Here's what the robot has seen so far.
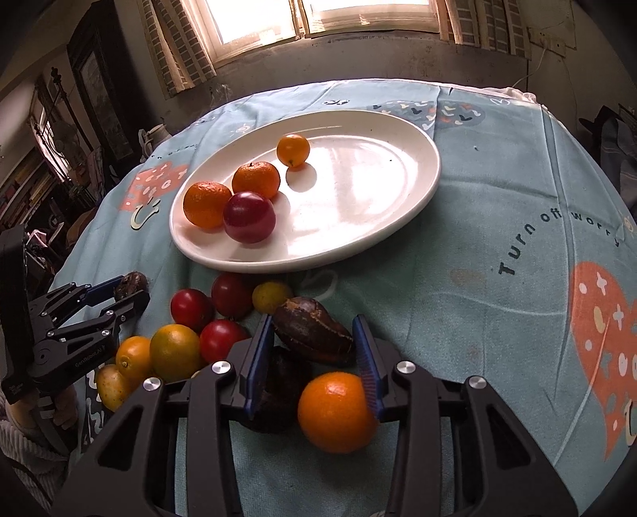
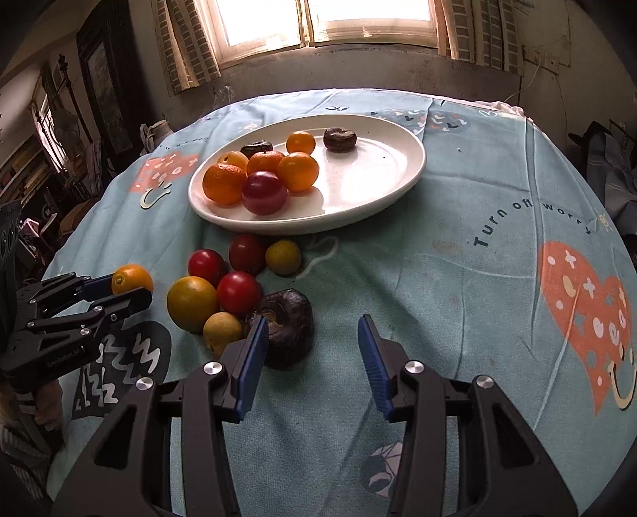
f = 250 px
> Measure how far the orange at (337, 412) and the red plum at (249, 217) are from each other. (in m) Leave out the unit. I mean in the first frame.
0.134
